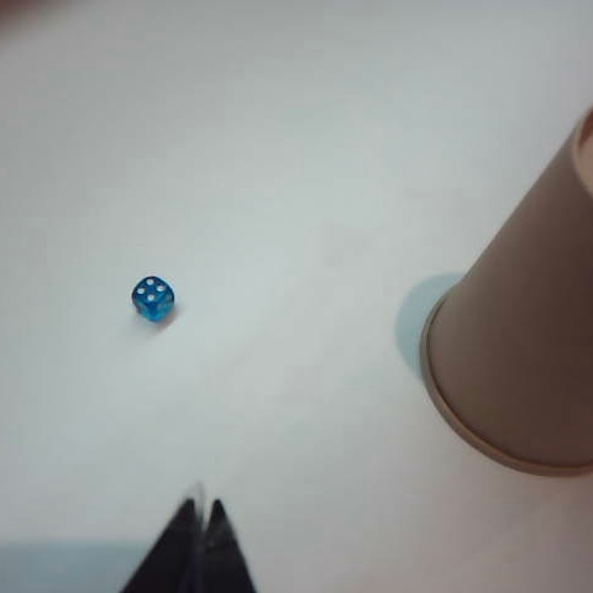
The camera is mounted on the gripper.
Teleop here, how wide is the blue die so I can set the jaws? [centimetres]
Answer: Approximately 1.6 cm
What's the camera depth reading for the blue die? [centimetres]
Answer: Approximately 20.0 cm
